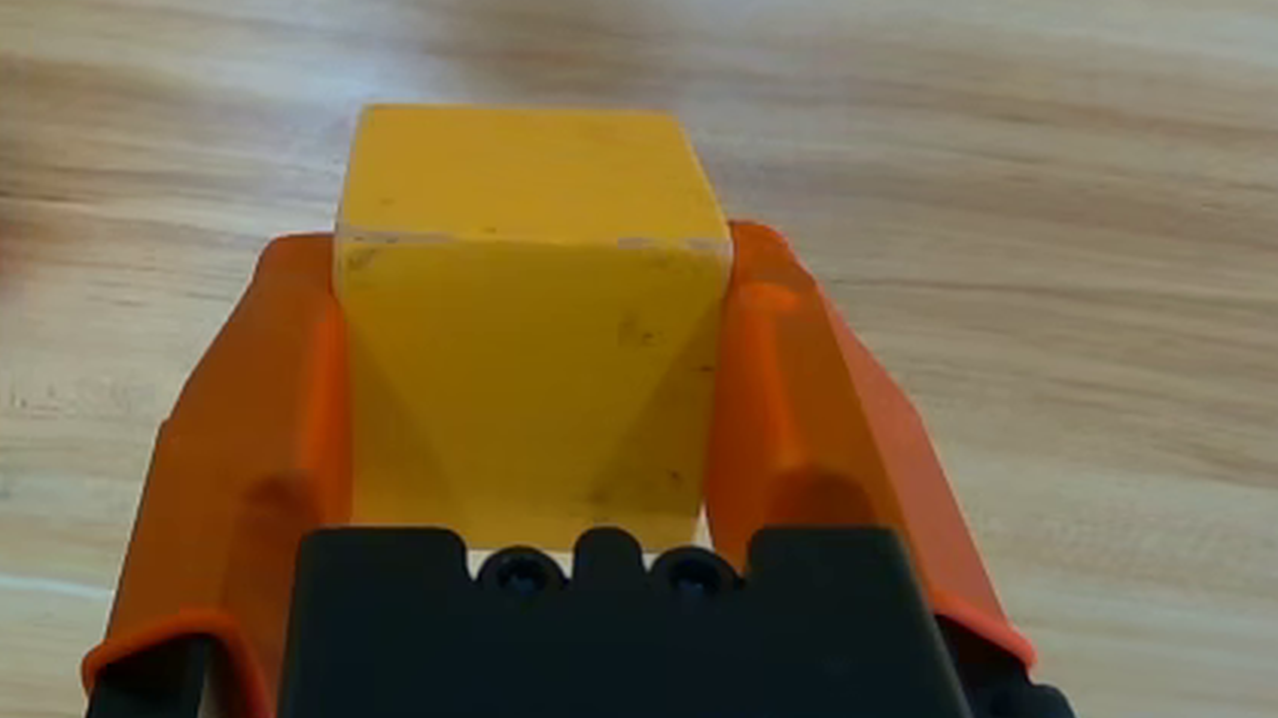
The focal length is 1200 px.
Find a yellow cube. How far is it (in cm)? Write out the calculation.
Location: (527, 254)
Endpoints: (347, 324), (715, 331)
Apparent size = √((715 − 347)² + (331 − 324)²) = 368 px
Real size ≈ 3.9 cm
Distance from the camera = focal length × real size ÷ apparent size = 1200 × 3.9 ÷ 368 = 12.7 cm
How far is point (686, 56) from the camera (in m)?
0.24
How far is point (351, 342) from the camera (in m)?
0.13
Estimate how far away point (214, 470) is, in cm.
10.2
